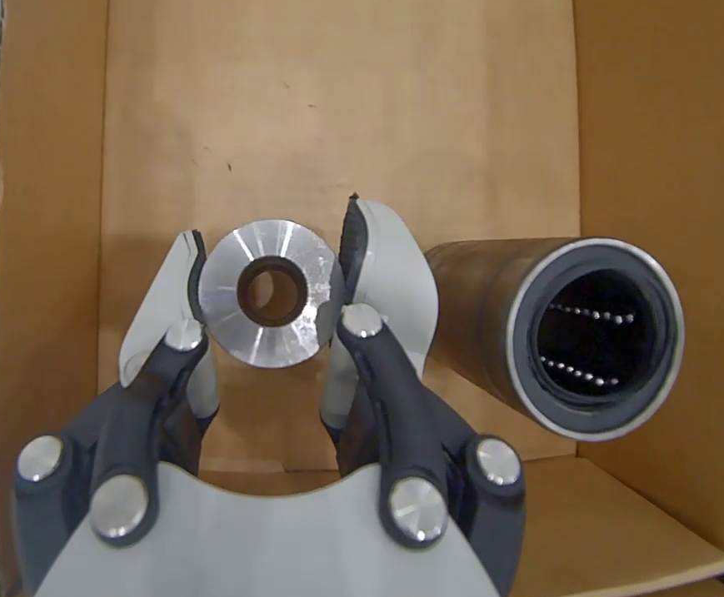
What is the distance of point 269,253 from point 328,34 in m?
0.107

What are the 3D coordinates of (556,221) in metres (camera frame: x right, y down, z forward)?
(0.085, -0.034, 0.186)

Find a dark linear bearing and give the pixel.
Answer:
(474, 308)

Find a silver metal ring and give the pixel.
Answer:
(227, 308)

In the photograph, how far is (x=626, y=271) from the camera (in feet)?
0.369

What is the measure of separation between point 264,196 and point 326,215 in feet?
0.086

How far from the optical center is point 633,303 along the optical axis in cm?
11.9

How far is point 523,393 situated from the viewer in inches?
4.28

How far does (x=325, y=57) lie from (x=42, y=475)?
16.2cm

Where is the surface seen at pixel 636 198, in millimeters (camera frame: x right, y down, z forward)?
(106, -39, 164)

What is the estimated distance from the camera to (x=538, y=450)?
19.8 cm

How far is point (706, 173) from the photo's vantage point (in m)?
0.141

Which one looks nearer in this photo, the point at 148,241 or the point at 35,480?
the point at 35,480

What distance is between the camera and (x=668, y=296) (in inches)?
4.53

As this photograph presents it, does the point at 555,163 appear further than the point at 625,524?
Yes

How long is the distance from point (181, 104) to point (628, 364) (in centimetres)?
17.2

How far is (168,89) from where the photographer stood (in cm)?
13.7

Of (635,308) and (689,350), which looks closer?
(635,308)

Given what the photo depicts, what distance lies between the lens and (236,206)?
0.495 feet
